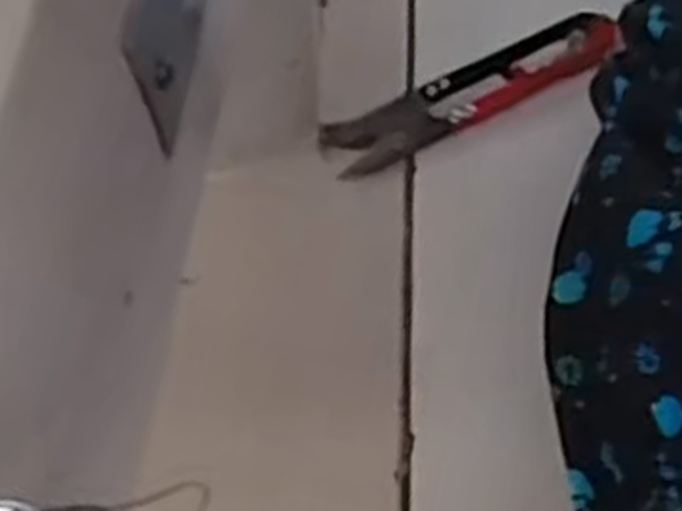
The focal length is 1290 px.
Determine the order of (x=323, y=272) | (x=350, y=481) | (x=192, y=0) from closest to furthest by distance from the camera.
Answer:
(x=192, y=0) < (x=350, y=481) < (x=323, y=272)

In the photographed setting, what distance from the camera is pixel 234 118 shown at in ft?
1.258

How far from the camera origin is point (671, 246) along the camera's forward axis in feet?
0.972

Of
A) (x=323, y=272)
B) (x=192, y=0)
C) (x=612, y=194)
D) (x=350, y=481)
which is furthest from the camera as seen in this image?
(x=323, y=272)

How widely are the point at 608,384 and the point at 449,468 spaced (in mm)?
66

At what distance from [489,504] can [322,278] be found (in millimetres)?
88

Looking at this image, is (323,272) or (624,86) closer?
(624,86)

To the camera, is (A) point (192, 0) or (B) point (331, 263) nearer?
(A) point (192, 0)

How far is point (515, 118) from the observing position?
415mm

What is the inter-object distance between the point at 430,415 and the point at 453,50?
17.4 centimetres

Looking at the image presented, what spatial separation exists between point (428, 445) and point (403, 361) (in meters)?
0.027

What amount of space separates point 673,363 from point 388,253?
125 millimetres

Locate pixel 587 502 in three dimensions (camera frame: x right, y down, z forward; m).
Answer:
(0.057, 0.057, 0.295)

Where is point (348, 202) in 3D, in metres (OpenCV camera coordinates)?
(0.002, -0.016, 0.399)

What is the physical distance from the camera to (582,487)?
297 millimetres

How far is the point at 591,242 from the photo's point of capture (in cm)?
32.5

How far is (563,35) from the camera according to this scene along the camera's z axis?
1.426ft

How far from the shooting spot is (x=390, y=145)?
1.346ft

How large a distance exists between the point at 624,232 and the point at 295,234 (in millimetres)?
117

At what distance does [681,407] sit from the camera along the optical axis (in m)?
0.285

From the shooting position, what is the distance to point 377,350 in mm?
378

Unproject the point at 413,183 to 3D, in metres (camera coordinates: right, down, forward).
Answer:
(0.023, -0.023, 0.402)
